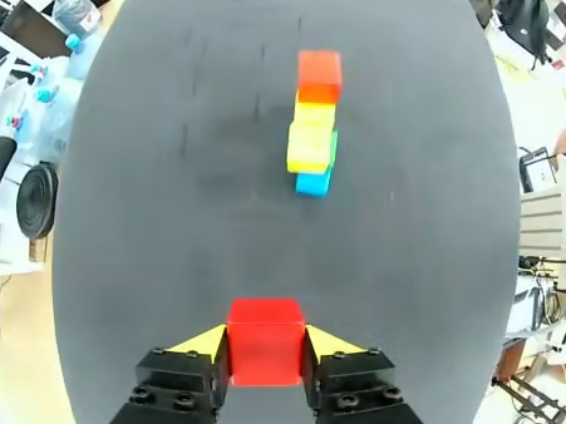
Width-wise, the yellow cube at (309, 151) comes in at 3.2cm.
The camera is separated from the yellow cube at (309, 151) by 18.7cm.
Out of the blue cube at (315, 185) and the red cube at (265, 326), closest to the camera is the red cube.
The real-world distance between the yellow cube at (309, 151) and the red cube at (265, 326) is approximately 13.4cm.
